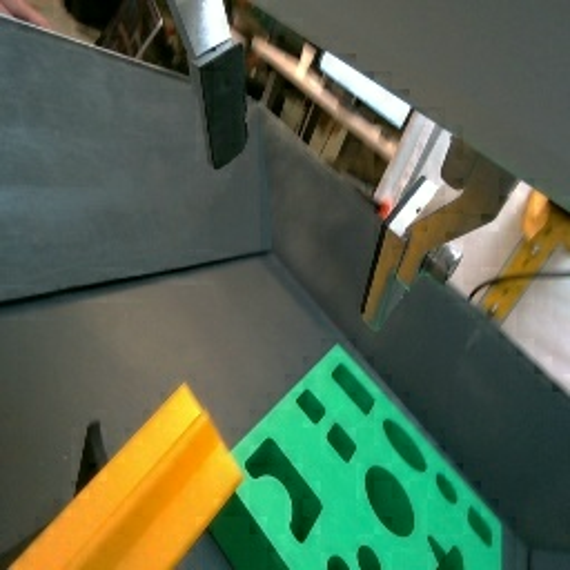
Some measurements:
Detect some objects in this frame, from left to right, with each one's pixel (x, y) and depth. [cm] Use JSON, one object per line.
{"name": "black plastic part", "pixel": [94, 453], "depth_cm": 20.8}
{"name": "yellow plastic block", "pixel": [154, 499], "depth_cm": 16.6}
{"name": "black plastic part", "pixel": [221, 72], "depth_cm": 14.3}
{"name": "green shape sorting block", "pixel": [339, 477], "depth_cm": 31.0}

